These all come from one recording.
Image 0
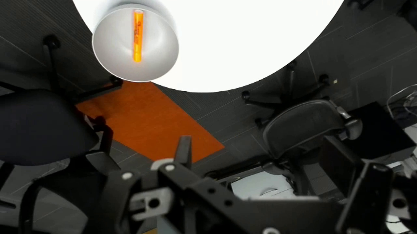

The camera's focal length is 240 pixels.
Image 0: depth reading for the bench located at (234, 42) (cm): 61
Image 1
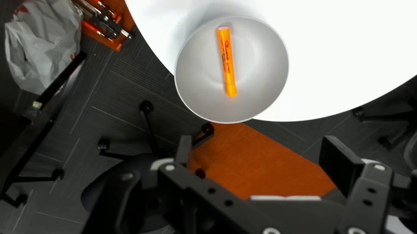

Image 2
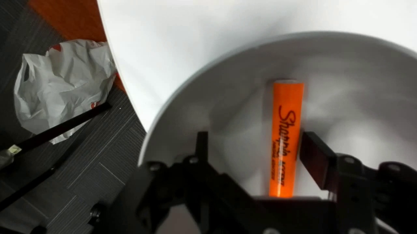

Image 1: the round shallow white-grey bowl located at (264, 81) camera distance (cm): 41
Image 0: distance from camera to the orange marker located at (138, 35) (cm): 52
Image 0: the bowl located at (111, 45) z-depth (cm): 52
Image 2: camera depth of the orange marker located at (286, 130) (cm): 16
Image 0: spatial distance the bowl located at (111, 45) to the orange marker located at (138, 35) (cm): 6
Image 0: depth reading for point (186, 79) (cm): 67
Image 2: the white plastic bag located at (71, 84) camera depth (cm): 73
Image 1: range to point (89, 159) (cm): 147
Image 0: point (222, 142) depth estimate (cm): 229
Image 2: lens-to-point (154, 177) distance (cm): 11
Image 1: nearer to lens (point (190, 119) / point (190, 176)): point (190, 176)
